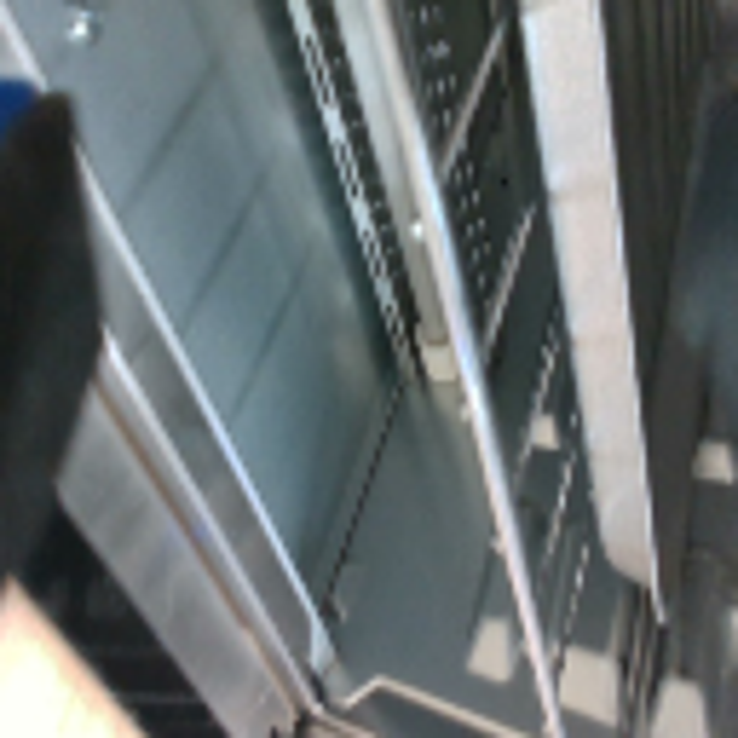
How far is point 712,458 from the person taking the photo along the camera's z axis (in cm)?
18.1

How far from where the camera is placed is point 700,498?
0.579ft

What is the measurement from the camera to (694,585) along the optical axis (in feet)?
0.544

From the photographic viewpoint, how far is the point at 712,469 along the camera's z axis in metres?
0.180
